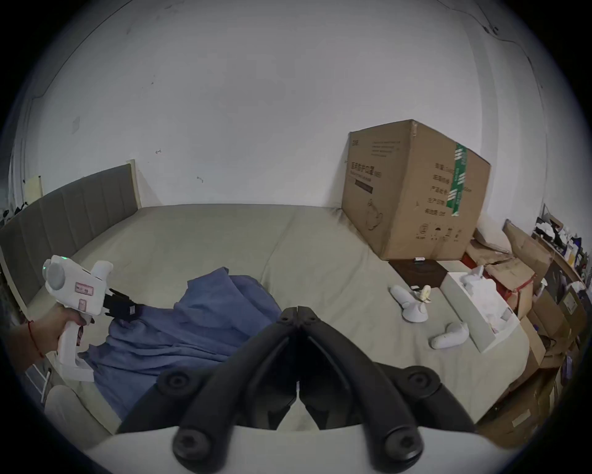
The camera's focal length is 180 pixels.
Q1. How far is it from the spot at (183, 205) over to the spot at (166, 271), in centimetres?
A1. About 75.1cm, straight-line.

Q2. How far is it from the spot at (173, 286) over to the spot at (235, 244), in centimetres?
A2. About 27.3cm, straight-line.

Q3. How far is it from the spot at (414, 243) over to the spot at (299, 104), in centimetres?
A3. About 92.6cm, straight-line.

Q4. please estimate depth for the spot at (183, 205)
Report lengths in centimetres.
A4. About 101.1cm from the camera.

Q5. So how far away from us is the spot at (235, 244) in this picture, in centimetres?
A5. Looks like 61.2cm.

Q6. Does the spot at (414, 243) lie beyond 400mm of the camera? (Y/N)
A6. Y

